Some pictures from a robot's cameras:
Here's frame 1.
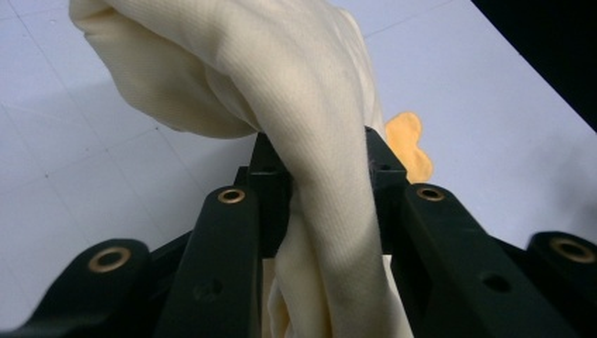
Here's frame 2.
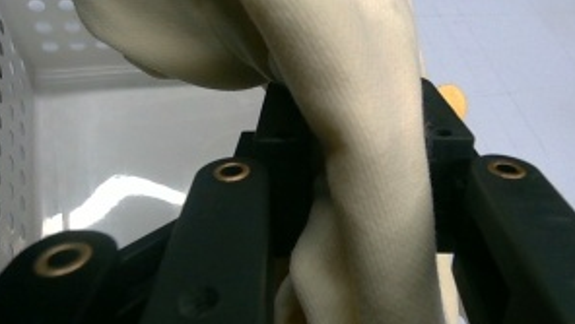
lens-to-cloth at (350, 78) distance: 71 mm
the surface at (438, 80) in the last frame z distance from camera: 366 mm
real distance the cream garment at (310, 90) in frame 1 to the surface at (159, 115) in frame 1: 61 mm
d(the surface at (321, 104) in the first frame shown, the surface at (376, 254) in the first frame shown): 41 mm
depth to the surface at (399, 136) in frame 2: 74 mm
